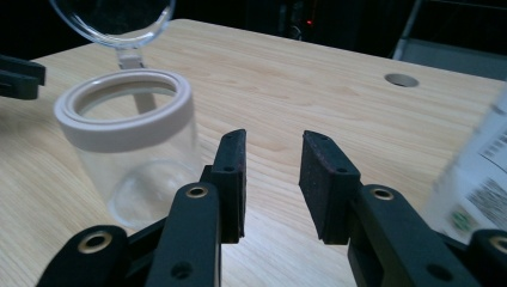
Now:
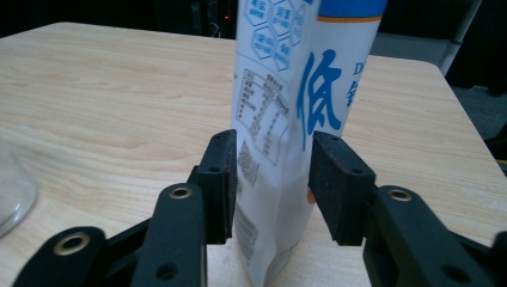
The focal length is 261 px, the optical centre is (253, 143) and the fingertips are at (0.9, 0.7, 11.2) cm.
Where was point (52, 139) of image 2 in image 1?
[201, 130]
